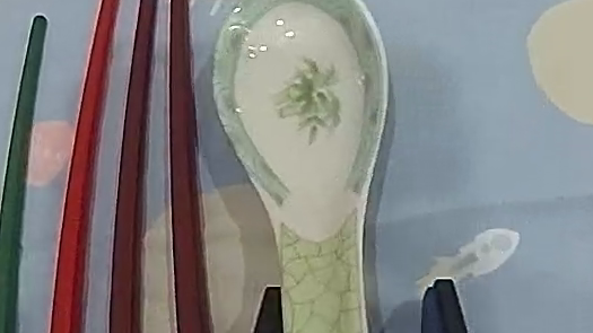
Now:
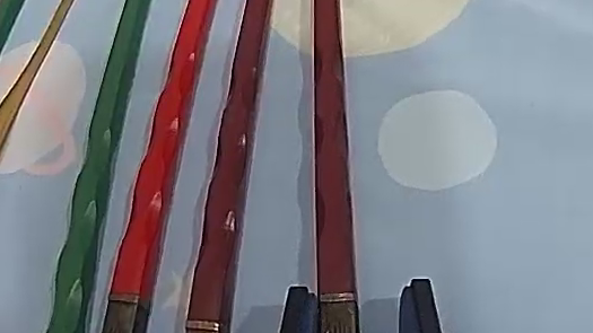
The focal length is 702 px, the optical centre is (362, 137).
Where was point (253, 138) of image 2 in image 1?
out of view
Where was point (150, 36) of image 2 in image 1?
out of view
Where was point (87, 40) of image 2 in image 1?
out of view
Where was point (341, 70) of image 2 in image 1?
out of view
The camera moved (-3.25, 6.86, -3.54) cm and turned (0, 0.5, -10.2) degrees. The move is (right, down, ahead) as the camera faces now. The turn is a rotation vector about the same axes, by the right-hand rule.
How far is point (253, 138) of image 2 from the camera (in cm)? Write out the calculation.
Match in image 1: out of view, so can't triangulate
Depth ≈ 15.3 cm
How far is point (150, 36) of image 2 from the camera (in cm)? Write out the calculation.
Match in image 1: out of view, so can't triangulate
Depth ≈ 17.4 cm
